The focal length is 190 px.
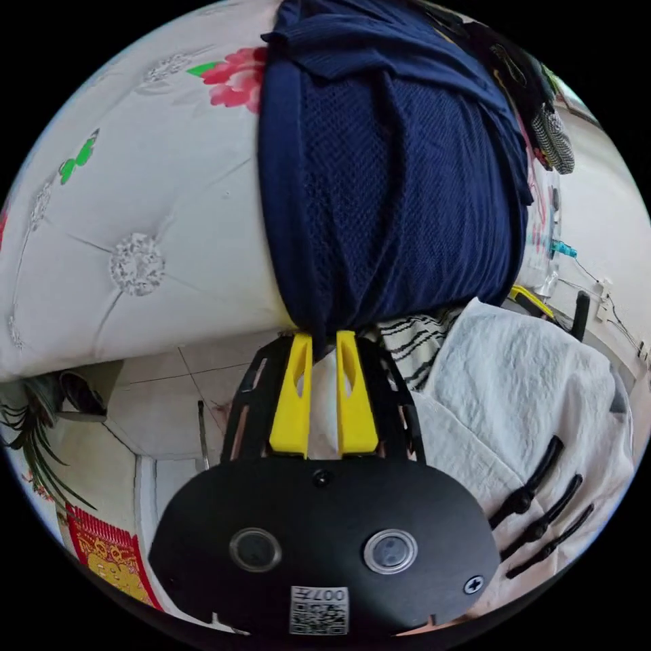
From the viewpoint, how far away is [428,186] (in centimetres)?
11.5

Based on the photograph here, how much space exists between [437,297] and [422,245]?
0.231ft

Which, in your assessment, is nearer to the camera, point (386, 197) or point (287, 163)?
point (287, 163)

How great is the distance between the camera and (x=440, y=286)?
0.572 ft

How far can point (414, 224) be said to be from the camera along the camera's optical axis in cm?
12.4

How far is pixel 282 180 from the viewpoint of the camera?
0.080m

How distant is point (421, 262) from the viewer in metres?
0.145

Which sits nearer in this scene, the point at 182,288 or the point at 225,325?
the point at 182,288

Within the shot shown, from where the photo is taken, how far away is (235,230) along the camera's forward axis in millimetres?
86

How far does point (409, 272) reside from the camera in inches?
5.70

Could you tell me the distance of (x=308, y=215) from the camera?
9.4 centimetres

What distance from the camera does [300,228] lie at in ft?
0.312

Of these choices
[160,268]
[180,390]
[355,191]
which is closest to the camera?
[160,268]

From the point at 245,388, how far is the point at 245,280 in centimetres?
5.9

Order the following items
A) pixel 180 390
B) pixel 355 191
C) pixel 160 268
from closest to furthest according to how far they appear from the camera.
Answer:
pixel 160 268 < pixel 355 191 < pixel 180 390

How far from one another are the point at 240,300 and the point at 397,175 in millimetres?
129

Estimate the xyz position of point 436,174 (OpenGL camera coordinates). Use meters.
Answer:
(0.092, 0.133, -0.114)

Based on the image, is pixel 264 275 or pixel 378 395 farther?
pixel 264 275

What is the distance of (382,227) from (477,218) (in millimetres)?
161

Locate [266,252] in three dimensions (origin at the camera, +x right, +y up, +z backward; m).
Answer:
(-0.034, 0.044, -0.098)

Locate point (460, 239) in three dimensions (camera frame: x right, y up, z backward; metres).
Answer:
(0.136, 0.095, -0.156)

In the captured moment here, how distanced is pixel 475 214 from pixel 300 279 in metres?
0.217

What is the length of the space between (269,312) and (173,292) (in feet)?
0.193
